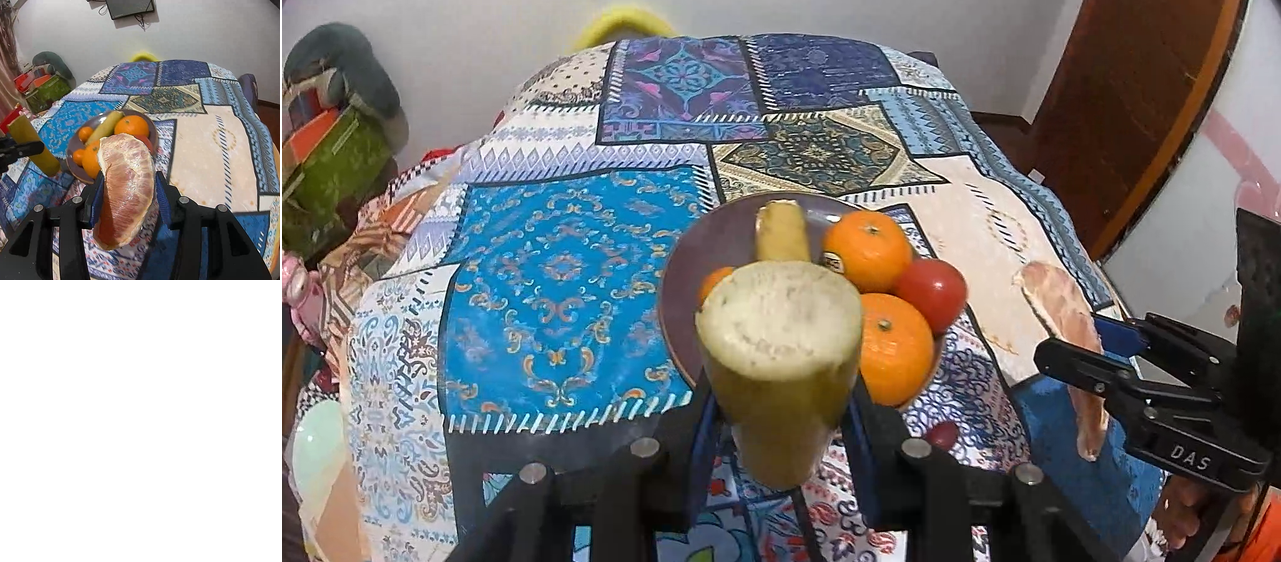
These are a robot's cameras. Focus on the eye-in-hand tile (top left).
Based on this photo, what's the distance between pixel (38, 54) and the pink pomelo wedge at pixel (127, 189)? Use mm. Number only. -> 1876
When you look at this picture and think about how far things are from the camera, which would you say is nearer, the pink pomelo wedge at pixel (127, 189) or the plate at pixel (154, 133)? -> pink pomelo wedge
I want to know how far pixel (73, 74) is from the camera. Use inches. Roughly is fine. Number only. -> 54
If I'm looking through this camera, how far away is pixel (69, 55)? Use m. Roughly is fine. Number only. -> 1.17
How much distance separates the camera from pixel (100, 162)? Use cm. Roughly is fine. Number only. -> 11
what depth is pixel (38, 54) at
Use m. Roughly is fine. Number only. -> 1.02
